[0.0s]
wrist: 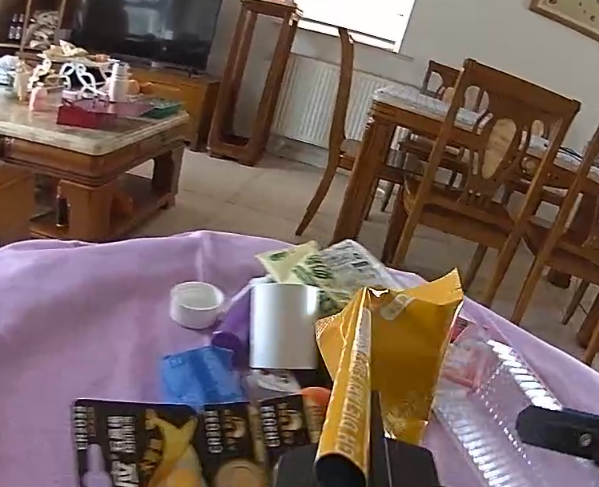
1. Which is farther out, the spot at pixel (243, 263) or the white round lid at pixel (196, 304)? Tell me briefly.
The spot at pixel (243, 263) is further.
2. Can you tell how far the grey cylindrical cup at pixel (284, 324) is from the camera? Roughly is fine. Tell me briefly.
Roughly 281 millimetres.
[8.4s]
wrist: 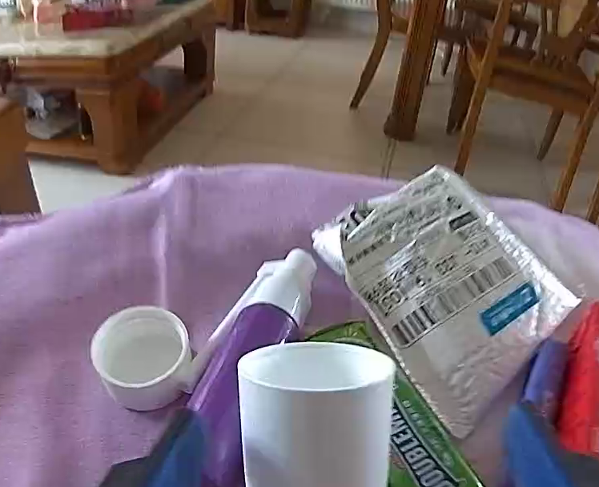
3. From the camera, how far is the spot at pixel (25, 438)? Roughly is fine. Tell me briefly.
About 150 millimetres from the camera.
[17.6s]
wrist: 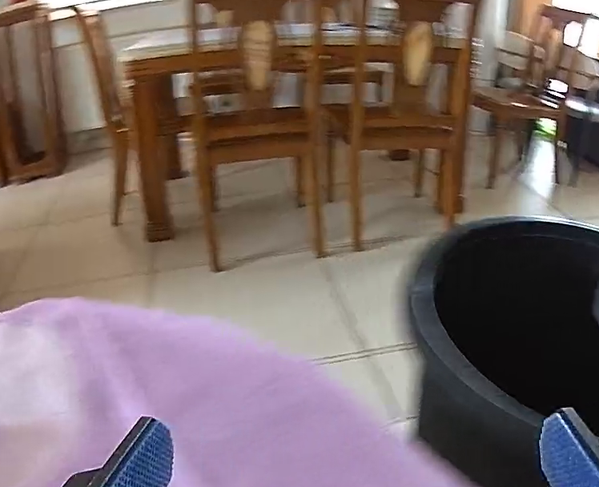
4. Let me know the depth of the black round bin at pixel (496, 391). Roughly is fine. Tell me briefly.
Approximately 237 millimetres.
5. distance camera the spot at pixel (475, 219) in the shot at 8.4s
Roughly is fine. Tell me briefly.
Depth: 185 millimetres.
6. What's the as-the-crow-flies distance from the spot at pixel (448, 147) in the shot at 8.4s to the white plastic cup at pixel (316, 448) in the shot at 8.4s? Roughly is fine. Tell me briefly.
Estimated: 1944 millimetres.
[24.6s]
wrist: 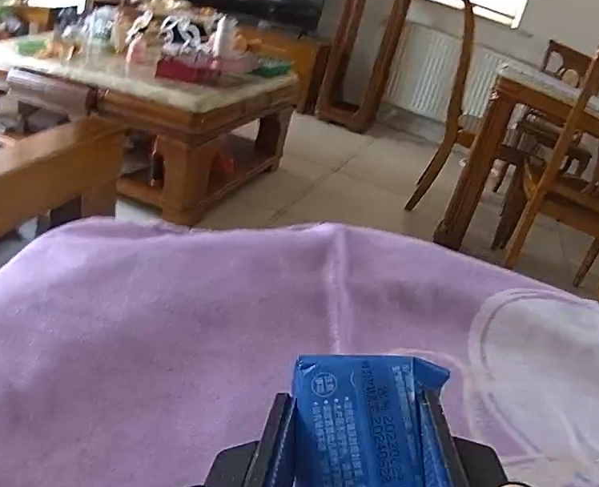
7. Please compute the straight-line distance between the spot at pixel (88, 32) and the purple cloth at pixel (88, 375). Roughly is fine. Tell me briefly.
~2267 millimetres
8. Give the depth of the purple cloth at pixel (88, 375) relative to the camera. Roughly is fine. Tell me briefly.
Roughly 194 millimetres from the viewpoint.
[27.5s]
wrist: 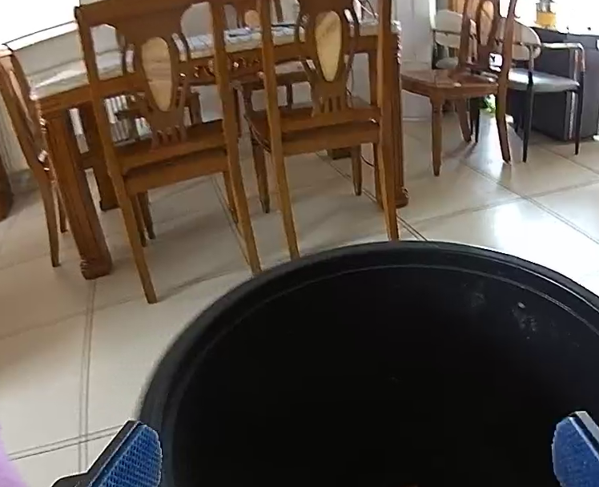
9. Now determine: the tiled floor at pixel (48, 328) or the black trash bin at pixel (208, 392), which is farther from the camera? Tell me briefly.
It would be the tiled floor.
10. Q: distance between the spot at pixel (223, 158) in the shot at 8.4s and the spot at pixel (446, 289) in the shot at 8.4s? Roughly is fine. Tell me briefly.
approx 1589 millimetres
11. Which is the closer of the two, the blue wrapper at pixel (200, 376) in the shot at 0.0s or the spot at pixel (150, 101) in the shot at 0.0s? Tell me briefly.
Should be the blue wrapper at pixel (200, 376) in the shot at 0.0s.
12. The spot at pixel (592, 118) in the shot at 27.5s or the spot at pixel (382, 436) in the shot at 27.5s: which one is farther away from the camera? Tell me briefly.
Looks like the spot at pixel (592, 118) in the shot at 27.5s.
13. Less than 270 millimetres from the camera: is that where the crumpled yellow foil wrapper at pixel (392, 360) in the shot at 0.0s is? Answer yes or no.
yes
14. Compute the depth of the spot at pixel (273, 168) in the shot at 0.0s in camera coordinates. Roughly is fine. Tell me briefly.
The camera is 3279 millimetres from the spot at pixel (273, 168) in the shot at 0.0s.
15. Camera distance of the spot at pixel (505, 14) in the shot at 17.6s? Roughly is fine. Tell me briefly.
Roughly 3125 millimetres.
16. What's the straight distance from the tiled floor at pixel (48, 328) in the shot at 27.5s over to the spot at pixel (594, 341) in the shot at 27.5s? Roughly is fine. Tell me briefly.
About 1741 millimetres apart.
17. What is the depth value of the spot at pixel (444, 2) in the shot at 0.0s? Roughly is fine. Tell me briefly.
Around 3149 millimetres.
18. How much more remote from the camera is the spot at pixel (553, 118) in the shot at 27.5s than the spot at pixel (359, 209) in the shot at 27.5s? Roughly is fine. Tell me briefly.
538 millimetres.
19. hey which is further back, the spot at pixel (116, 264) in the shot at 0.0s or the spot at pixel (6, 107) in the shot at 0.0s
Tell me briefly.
The spot at pixel (6, 107) in the shot at 0.0s is the farther one.
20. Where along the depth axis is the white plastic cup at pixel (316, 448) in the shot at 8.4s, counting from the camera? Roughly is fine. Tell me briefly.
Looks like 99 millimetres.
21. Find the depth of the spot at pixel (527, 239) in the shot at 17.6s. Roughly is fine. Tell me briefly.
414 millimetres.
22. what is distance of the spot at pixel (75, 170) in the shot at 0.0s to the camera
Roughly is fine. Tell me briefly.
That's 1563 millimetres.
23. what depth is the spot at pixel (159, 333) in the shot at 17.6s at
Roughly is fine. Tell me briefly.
It's about 308 millimetres away.
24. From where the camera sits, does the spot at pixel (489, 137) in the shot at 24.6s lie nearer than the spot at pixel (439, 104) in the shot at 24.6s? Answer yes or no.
yes
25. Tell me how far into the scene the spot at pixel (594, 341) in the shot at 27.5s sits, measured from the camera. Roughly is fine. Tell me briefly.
259 millimetres or so.
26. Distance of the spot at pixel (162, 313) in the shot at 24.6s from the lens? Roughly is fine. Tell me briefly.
Roughly 236 millimetres.
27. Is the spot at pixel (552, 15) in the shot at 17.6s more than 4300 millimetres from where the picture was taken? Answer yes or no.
no
